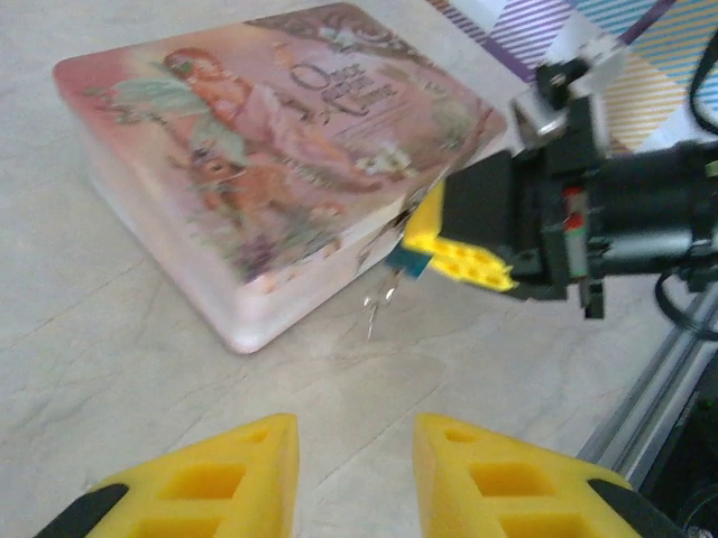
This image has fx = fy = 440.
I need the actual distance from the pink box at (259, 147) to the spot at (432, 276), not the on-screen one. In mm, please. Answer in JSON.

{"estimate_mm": 166}

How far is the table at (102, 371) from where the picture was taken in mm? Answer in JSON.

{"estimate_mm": 237}

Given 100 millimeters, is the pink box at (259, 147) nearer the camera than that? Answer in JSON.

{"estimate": false}

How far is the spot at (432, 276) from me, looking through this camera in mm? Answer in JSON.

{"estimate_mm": 339}

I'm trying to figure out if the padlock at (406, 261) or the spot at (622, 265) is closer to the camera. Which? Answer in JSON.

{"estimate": "spot at (622, 265)"}

